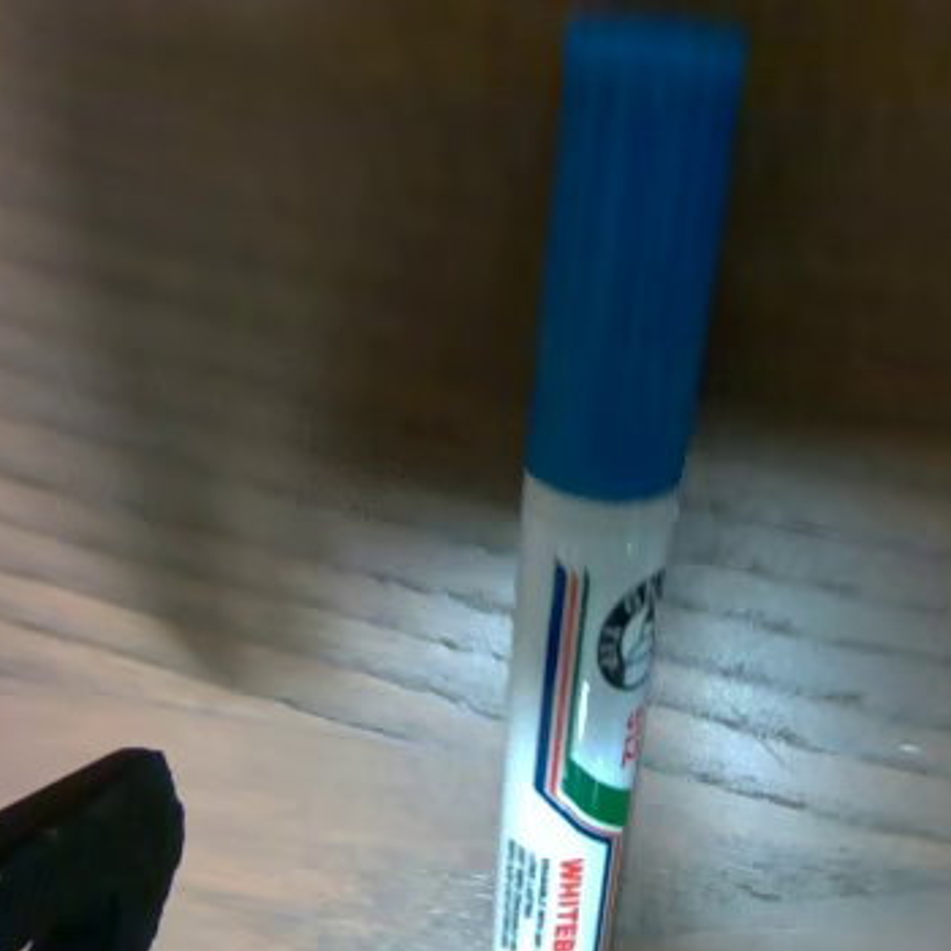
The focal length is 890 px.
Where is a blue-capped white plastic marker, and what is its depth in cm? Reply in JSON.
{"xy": [653, 66], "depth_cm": 6.7}
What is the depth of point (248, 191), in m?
0.09
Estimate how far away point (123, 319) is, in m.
0.09
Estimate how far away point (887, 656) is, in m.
0.10
